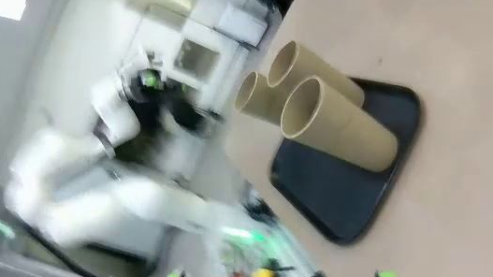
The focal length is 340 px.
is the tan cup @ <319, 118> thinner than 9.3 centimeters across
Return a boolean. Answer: true
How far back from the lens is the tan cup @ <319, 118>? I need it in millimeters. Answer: The tan cup @ <319, 118> sits about 386 millimeters away.
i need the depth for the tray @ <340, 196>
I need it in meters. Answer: It's about 0.543 meters away.
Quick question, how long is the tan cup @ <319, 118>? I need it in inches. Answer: About 6.6 inches, I think.
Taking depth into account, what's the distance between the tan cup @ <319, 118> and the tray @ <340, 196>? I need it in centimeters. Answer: About 19.1 centimeters.
